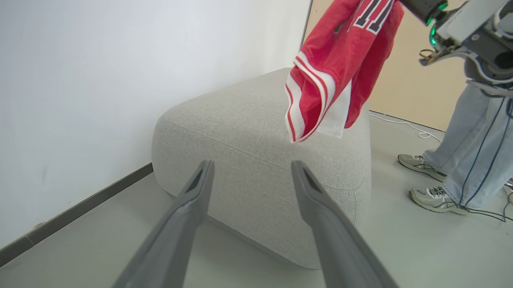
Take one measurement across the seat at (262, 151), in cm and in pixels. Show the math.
Physical size ≈ 52.4 cm
Edge pixels: (175, 106), (368, 207)
Apparent size = sqrt((368 - 175)^2 + (207 - 106)^2) = 218 px
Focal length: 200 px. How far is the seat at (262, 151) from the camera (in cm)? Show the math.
Depth = focal length * physical size / apparent size = 200 * 52.4 / 218 = 48.1 cm
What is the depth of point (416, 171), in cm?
107.9
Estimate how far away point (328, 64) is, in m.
0.210
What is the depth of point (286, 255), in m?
0.465
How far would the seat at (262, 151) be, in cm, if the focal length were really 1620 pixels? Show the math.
Depth = focal length * physical size / apparent size = 1620 * 52.4 / 218 = 389.4 cm
